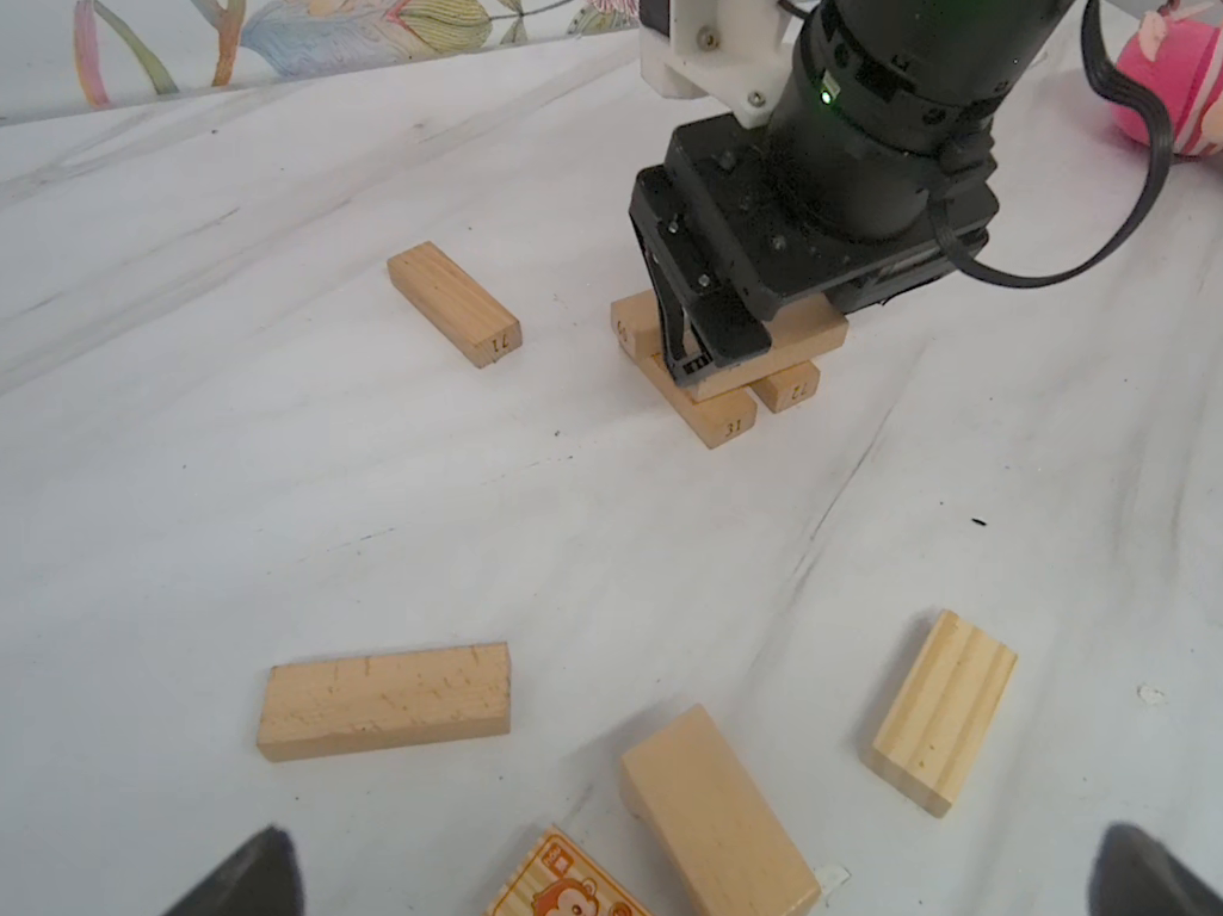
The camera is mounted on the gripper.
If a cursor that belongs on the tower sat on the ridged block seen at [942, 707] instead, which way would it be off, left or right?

right

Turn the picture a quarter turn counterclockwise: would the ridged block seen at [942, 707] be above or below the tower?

above

